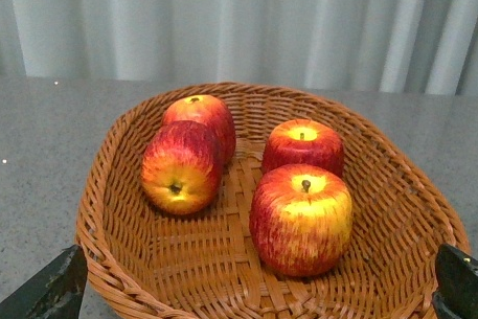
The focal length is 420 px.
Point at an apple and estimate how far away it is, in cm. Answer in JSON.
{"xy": [301, 215], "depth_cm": 25.3}
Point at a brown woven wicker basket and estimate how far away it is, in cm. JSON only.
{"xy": [187, 280], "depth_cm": 27.6}
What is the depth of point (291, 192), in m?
0.265
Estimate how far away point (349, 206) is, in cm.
26.5
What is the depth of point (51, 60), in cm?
66.7
